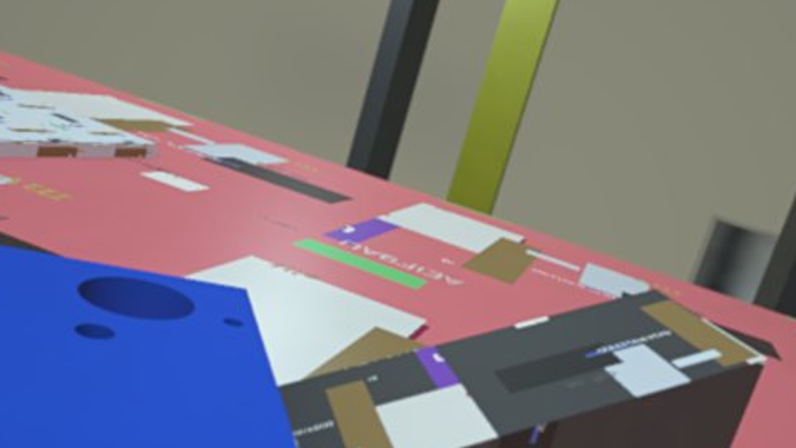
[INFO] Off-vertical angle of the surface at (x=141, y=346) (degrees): 90°
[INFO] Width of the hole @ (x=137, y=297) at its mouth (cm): 4 cm
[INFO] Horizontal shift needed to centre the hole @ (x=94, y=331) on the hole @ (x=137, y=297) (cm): 4 cm
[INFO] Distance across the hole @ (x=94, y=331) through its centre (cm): 1 cm
